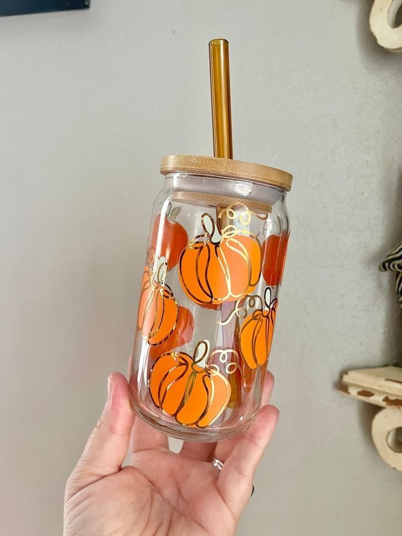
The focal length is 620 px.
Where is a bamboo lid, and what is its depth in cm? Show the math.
Pixel: (226, 169)
Opposite edges: (161, 160), (291, 177)
Span in pixels = √((291 − 161)² + (177 − 160)²) = 131 px
True span ≈ 6.4 cm
Depth = focal length × true span / span in pixels = 620 × 6.4 / 131 = 30.3 cm
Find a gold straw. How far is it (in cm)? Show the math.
Pixel: (223, 153)
Opposite edges: (220, 39), (234, 407)
Span in pixels = √((234 − 220)² + (407 − 39)²) = 368 px
True span ≈ 19.2 cm
Depth = focal length × true span / span in pixels = 620 × 19.2 / 368 = 32.3 cm
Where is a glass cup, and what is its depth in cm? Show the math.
Pixel: (208, 296)
Opposite edges: (188, 438), (230, 160)
Span in pixels = √((230 − 188)² + (438 − 160)²) = 281 px
True span ≈ 14.5 cm
Depth = focal length × true span / span in pixels = 620 × 14.5 / 281 = 32.0 cm
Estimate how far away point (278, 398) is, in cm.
41.8
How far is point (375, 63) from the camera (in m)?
0.376
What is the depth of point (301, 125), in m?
0.391
